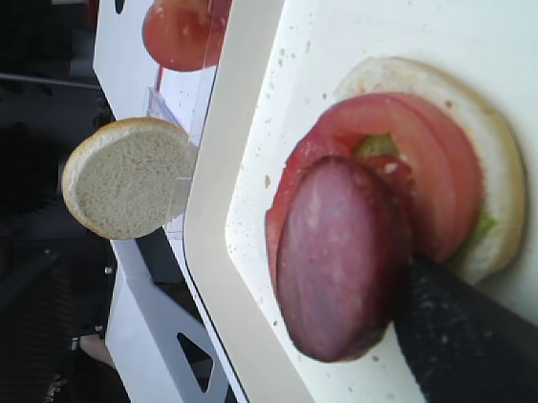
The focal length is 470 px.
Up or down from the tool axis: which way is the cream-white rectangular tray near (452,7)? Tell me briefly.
Move up.
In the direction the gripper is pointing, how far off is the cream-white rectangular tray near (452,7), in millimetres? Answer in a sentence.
Depth-wise, along the approach, the cream-white rectangular tray near (452,7) lies in front of the fingers by 52mm.
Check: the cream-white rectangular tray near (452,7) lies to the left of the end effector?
no
